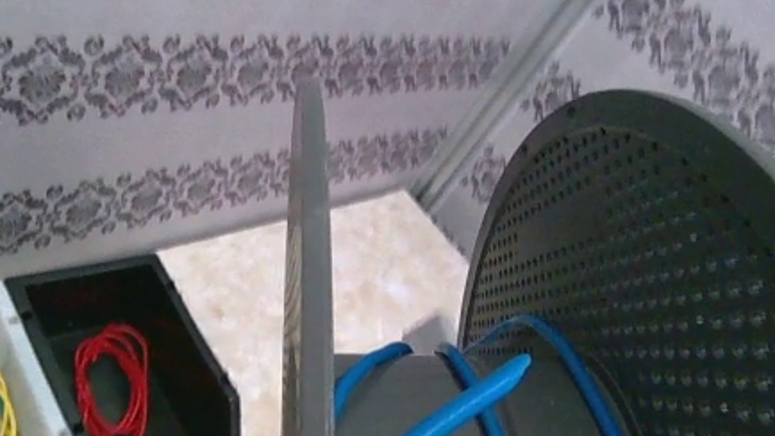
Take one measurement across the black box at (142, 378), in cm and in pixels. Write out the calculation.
Physical size ≈ 11.6 cm
Opposite edges: (60, 406), (213, 356)
Apparent size = √((213 - 60)² + (406 - 356)²) = 161 px
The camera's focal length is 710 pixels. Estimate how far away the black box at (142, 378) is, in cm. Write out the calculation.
Distance = focal length · physical size / apparent size = 710 · 11.6 / 161 = 51.2 cm
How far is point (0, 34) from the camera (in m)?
0.404
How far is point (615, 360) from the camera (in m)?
0.145
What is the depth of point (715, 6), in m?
0.692
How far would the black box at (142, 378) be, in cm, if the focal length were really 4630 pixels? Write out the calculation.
Distance = focal length · physical size / apparent size = 4630 · 11.6 / 161 = 333.6 cm
